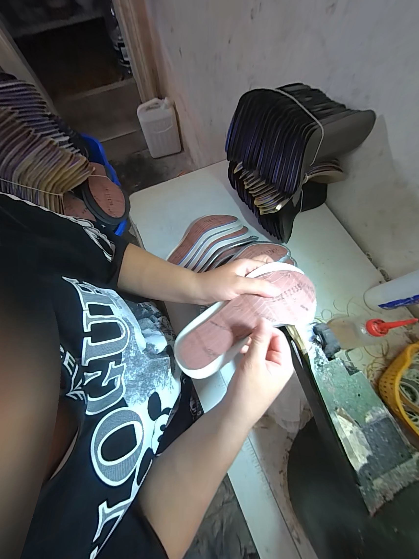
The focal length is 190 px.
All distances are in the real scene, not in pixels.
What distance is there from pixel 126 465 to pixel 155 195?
1.969ft

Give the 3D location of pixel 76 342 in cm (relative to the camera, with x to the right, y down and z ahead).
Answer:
(-13.2, 6.2, 19.3)

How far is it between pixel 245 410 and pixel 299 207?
0.495 metres

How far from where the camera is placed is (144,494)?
247 mm

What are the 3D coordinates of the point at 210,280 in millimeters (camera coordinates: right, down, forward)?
(2, 1, 284)

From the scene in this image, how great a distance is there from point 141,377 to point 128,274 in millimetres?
169

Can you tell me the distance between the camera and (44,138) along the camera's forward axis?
16.68 inches

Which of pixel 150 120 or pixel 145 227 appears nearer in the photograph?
pixel 145 227

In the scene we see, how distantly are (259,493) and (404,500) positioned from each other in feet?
0.816

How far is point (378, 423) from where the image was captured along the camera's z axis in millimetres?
235

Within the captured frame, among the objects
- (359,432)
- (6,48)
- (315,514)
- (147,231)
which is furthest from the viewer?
(6,48)

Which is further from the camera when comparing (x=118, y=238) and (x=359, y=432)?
(x=118, y=238)

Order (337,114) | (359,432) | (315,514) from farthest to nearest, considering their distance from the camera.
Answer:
(337,114) > (315,514) > (359,432)

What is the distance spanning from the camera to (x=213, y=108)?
0.964 meters

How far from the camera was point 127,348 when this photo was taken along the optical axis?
241mm

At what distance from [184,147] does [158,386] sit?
1.791m

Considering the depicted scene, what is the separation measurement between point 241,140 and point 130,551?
1.836 ft

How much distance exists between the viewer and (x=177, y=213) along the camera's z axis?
0.568 metres

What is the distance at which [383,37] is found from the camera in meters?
0.307

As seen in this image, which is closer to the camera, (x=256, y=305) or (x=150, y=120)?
(x=256, y=305)

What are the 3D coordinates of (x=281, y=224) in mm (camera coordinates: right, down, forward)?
(176, -135, 475)

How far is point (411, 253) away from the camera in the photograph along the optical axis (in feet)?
1.335

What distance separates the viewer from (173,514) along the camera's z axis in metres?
0.231
